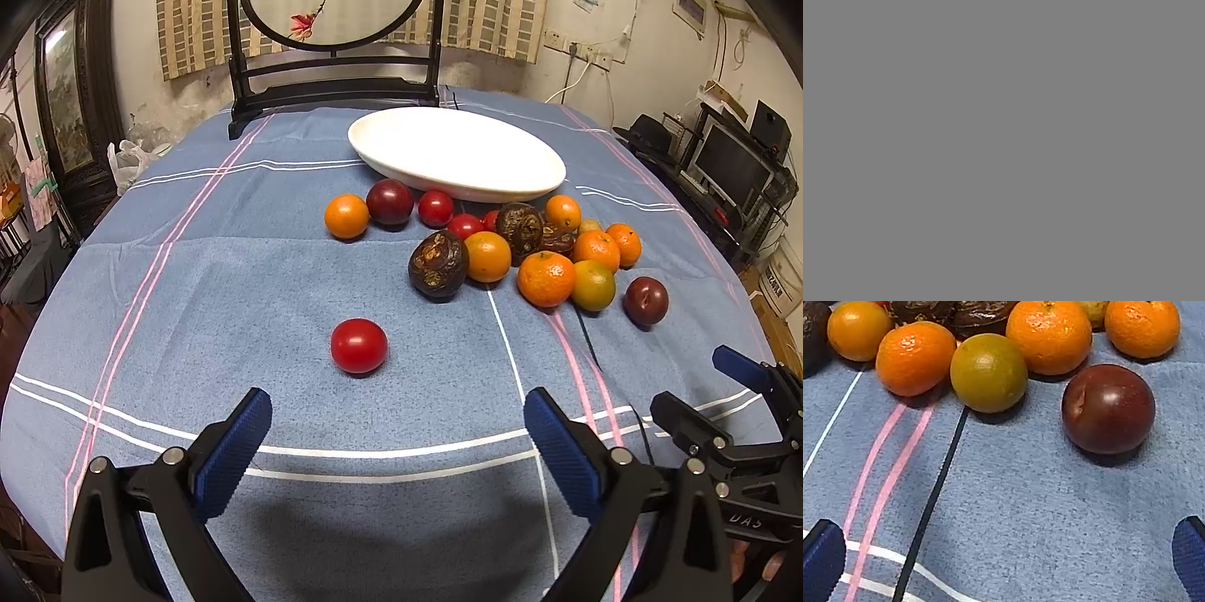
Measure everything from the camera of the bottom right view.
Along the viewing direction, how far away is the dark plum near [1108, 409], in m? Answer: 0.163 metres
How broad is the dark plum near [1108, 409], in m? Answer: 0.041 metres
